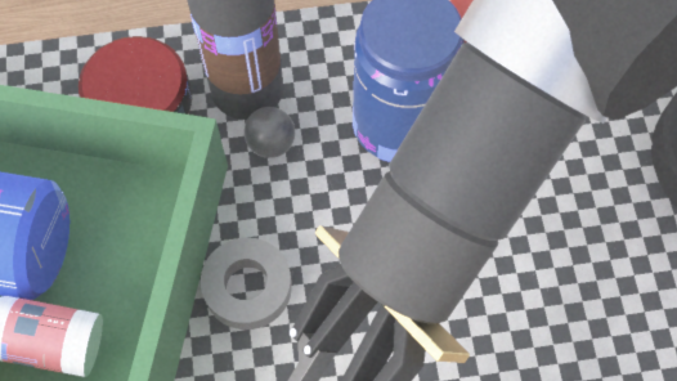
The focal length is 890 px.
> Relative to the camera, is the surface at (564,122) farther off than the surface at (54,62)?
No
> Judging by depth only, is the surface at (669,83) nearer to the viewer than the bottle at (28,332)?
Yes
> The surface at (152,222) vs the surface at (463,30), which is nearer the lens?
The surface at (463,30)
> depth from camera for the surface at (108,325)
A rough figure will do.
About 65 centimetres
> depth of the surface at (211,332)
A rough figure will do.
About 65 centimetres
